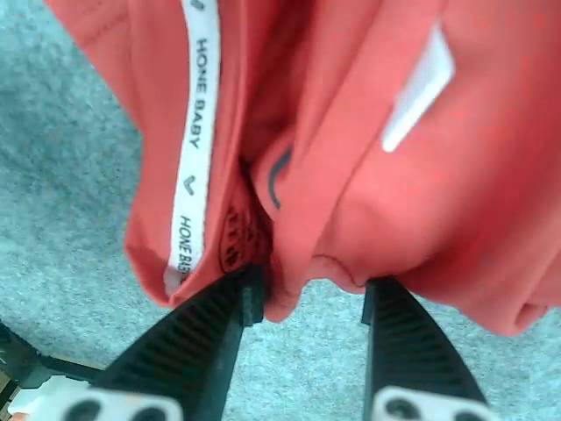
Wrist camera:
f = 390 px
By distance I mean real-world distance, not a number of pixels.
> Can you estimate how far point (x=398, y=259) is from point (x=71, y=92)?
approx. 4.7 inches
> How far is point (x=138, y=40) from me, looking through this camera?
approx. 4.4 inches
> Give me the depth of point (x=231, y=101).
approx. 4.6 inches
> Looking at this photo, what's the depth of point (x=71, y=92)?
approx. 5.0 inches
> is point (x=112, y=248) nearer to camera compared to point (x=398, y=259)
no
